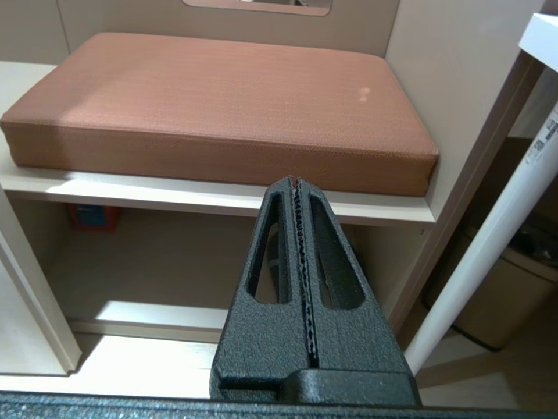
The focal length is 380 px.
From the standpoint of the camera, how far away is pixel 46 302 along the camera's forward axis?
627 mm

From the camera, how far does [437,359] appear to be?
0.878 meters

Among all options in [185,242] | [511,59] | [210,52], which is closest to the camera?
[511,59]

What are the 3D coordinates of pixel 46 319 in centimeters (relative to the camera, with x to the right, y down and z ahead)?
(-41.0, 19.3, 63.1)

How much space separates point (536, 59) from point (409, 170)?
21.6 cm

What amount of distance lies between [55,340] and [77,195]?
0.991 feet

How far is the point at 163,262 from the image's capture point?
906mm

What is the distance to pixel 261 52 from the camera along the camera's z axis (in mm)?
825

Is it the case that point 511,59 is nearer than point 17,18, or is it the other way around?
point 511,59

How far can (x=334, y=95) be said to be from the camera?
69.2cm

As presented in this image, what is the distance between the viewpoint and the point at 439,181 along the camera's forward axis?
0.592 metres

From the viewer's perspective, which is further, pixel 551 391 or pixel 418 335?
pixel 551 391

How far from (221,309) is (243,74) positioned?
50.3cm

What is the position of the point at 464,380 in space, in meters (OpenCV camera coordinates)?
(0.410, 0.382, 0.851)

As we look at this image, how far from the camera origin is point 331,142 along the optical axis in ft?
1.893

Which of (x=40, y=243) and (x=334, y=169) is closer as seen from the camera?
(x=334, y=169)

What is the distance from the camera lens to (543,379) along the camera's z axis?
88.0 centimetres

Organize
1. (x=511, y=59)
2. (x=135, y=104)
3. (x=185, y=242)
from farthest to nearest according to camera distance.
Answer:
(x=185, y=242), (x=135, y=104), (x=511, y=59)

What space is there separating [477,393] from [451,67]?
0.683 meters

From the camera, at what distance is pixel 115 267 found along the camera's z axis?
34.78 inches

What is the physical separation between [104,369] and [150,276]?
0.718 ft

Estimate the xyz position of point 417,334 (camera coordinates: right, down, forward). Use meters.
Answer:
(0.250, 0.228, 0.693)

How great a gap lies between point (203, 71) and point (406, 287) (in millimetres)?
556
